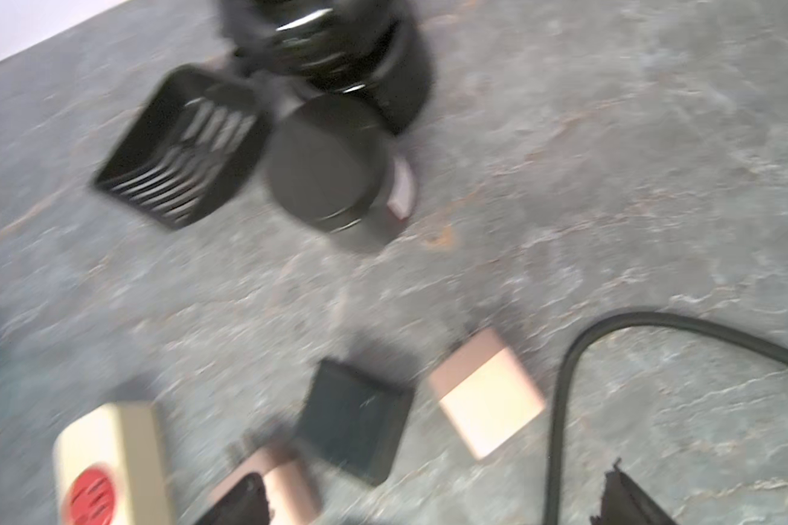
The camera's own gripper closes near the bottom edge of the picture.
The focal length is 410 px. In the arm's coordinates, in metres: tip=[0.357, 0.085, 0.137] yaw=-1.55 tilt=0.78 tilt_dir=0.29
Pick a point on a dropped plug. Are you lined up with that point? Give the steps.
Dropped plug: pixel (485, 394)
Going straight down, the gripper lands at: (488, 447)
Error right in the picture ~ -0.001 m
Error up in the picture ~ 0.024 m
Picture right, in the arm's axes = (cos(yaw), sin(yaw)) = (cos(-1.55), sin(-1.55)) = (0.021, -1.000)
Picture up, in the arm's axes = (-sin(yaw), cos(yaw)) = (1.000, 0.021)
Move = error right * picture right + error up * picture up = -0.001 * (0.021, -1.000) + 0.024 * (1.000, 0.021) = (0.024, 0.002) m
Goal = tip + move = (0.357, 0.085) + (0.024, 0.002) = (0.381, 0.087) m
Distance to move = sqrt(0.024**2 + 0.002**2) = 0.024 m
Lined up (within 0.02 m)? 0.024 >= 0.02, so no
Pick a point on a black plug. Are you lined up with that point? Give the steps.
Black plug: pixel (351, 418)
Going straight down, the gripper lands at: (488, 447)
Error right in the picture ~ -0.071 m
Error up in the picture ~ 0.011 m
Picture right, in the arm's axes = (cos(yaw), sin(yaw)) = (cos(-1.55), sin(-1.55)) = (0.021, -1.000)
Picture up, in the arm's axes = (-sin(yaw), cos(yaw)) = (1.000, 0.021)
Move = error right * picture right + error up * picture up = -0.071 * (0.021, -1.000) + 0.011 * (1.000, 0.021) = (0.010, 0.071) m
Goal = tip + move = (0.357, 0.085) + (0.010, 0.071) = (0.367, 0.156) m
Distance to move = sqrt(0.010**2 + 0.071**2) = 0.072 m
Lined up (within 0.02 m)? 0.072 >= 0.02, so no
